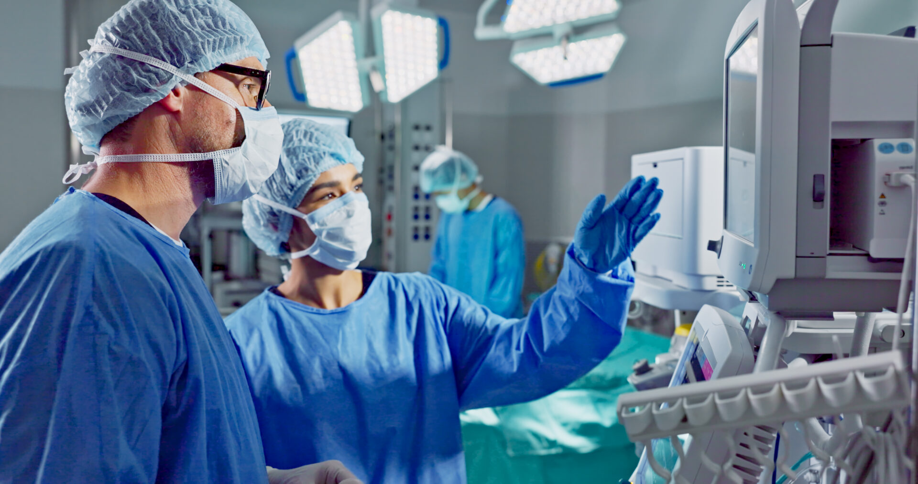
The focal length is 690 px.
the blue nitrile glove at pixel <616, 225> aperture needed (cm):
10
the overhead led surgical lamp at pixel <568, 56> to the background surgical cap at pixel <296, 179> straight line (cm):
109
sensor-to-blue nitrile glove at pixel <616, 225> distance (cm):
108
